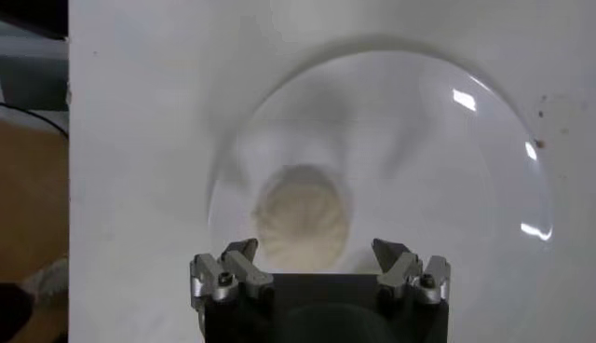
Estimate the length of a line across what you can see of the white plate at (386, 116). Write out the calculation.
True span: about 29.8 cm
Opposite edges: (247, 124), (551, 240)
Span in the image = sqrt((551 - 247)^2 + (240 - 124)^2) = 325 px
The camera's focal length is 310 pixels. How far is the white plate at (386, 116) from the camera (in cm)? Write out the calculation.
Distance from the camera = focal length * true span / span in the image = 310 * 29.8 / 325 = 28.4 cm
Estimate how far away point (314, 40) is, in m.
0.278
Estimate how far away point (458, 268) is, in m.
0.297
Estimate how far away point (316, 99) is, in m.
0.257
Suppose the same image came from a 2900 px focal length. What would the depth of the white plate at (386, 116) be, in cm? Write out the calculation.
Distance from the camera = focal length * true span / span in the image = 2900 * 29.8 / 325 = 265.9 cm
